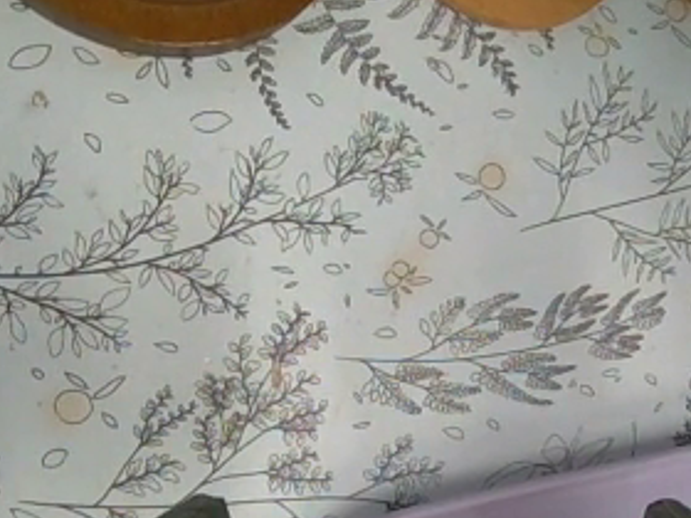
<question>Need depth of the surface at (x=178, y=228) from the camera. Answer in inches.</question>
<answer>~10.2 inches</answer>
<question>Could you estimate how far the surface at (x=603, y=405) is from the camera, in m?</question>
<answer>~0.297 meters</answer>
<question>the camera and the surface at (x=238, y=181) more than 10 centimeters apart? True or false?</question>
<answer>True</answer>
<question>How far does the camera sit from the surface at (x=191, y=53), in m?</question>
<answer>~0.258 meters</answer>
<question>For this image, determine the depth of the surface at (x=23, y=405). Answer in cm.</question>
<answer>~24.5 centimeters</answer>
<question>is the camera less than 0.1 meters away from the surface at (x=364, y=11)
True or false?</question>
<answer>False</answer>
